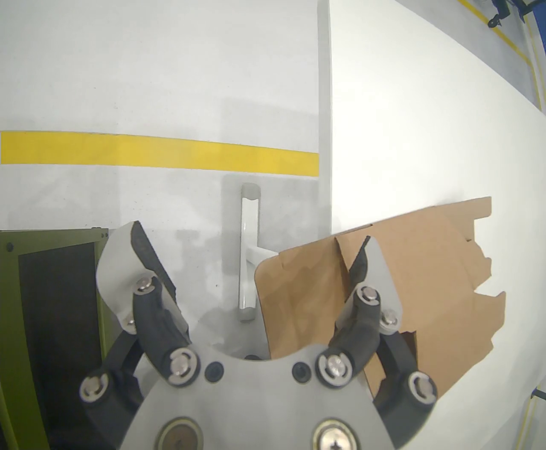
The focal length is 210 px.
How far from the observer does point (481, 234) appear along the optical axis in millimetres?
203

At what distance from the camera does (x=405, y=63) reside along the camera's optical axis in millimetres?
160

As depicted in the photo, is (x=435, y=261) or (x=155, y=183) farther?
(x=155, y=183)

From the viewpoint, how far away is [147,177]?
2.134 ft

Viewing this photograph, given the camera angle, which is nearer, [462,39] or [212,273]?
[212,273]

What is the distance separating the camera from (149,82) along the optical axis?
2.126 ft

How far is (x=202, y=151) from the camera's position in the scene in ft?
2.31

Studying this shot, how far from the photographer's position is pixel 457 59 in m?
0.19

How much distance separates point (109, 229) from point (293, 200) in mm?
639

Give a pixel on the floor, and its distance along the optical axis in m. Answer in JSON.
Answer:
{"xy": [128, 63], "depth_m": 0.626}

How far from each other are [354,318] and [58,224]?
32.05 inches

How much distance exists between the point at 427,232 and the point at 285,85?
868 millimetres

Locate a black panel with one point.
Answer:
(54, 298)

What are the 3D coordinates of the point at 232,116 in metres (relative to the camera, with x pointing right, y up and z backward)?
(-0.103, 0.410, -0.739)

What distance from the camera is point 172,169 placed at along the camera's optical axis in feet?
2.21

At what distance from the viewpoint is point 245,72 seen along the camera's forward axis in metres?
0.75

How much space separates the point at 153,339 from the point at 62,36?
1.01 metres

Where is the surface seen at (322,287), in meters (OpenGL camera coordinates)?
(0.040, -0.039, -0.134)

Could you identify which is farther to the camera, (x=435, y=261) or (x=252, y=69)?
(x=252, y=69)
